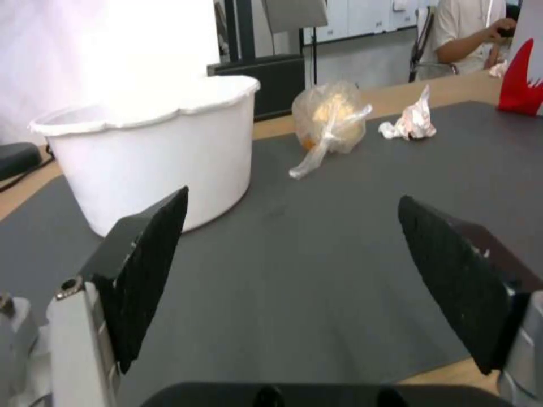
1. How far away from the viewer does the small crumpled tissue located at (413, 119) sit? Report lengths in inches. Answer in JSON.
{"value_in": 15.0}
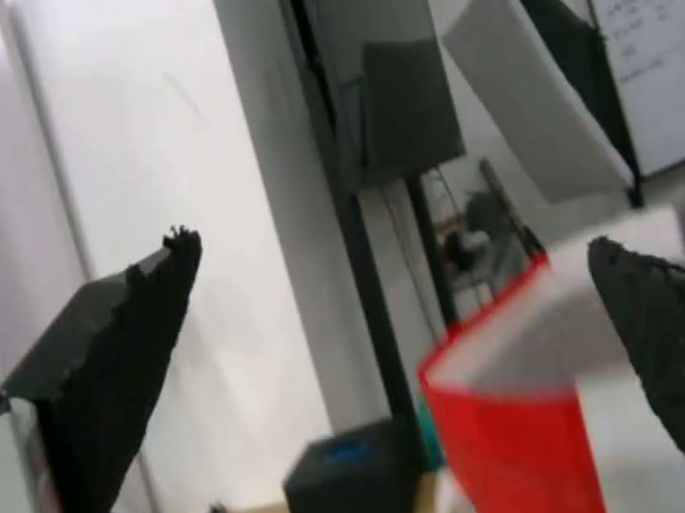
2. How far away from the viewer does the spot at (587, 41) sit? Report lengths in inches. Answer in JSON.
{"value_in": 62.1}
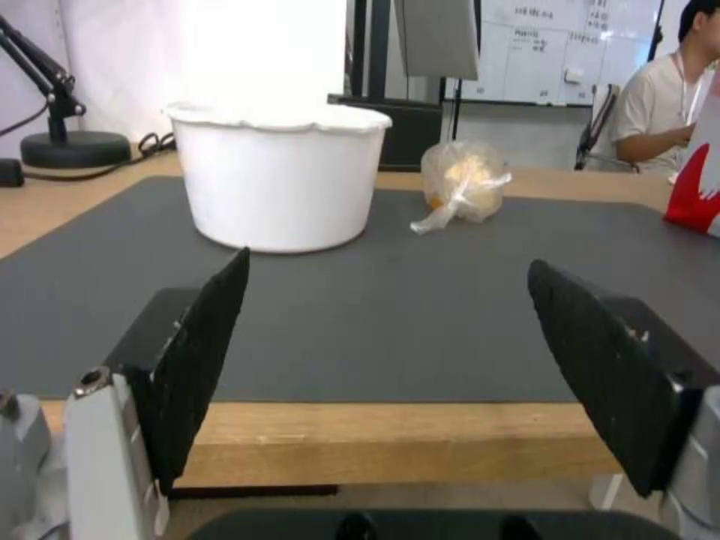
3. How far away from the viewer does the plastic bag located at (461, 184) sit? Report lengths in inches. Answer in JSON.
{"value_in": 16.9}
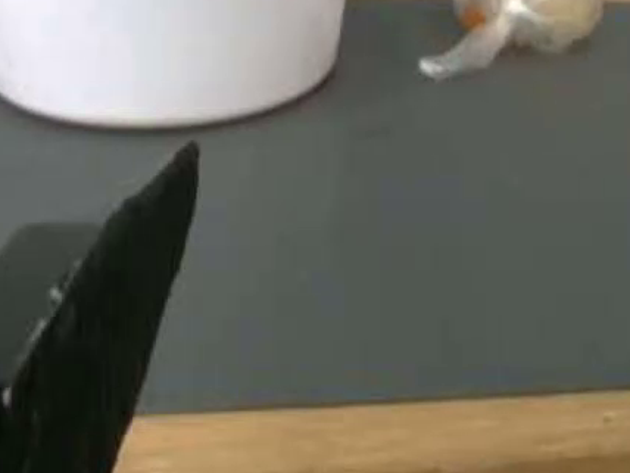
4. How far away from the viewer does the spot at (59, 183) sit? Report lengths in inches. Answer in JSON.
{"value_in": 11.9}
